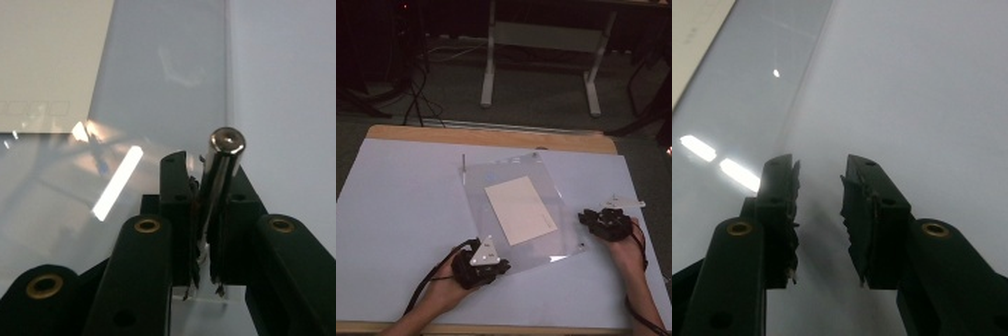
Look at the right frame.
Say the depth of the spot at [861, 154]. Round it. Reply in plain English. The spot at [861, 154] sits 0.14 m from the camera.
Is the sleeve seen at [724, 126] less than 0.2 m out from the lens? yep
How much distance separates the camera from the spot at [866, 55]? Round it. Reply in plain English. In this image, the depth of the spot at [866, 55] is roughly 0.18 m.
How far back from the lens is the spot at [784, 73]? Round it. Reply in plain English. The spot at [784, 73] appears at a camera distance of 0.17 m.
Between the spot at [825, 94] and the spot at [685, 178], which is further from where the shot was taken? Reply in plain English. In this photo, of the spot at [685, 178] and the spot at [825, 94], the more distant one is the spot at [825, 94].
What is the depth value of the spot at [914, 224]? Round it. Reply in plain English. The range from the camera to the spot at [914, 224] is 0.08 m.
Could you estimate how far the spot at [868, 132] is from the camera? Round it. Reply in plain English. Relative to the camera, the spot at [868, 132] sits at a depth of 0.15 m.
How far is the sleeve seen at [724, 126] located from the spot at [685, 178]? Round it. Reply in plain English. Measured in 3D, the distance from the sleeve seen at [724, 126] to the spot at [685, 178] is 0.03 m.
